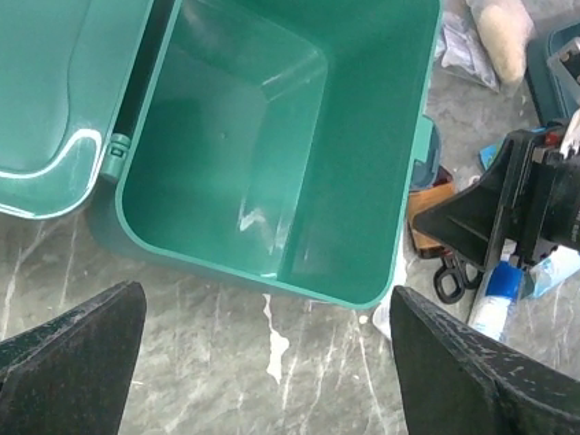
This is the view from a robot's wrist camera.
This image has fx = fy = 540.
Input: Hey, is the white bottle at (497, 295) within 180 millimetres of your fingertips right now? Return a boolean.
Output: false
